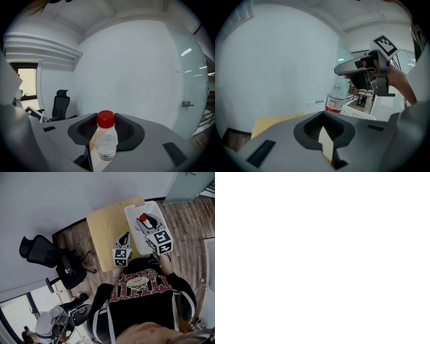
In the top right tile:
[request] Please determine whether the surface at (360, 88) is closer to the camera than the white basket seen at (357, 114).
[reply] Yes.
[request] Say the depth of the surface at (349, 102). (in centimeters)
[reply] About 276 centimeters.
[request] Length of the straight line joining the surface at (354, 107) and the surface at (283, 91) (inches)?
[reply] About 121 inches.
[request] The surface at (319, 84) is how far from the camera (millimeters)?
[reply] About 941 millimeters.
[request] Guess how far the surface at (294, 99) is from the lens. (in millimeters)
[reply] About 695 millimeters.
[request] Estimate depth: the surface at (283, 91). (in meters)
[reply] About 0.58 meters.
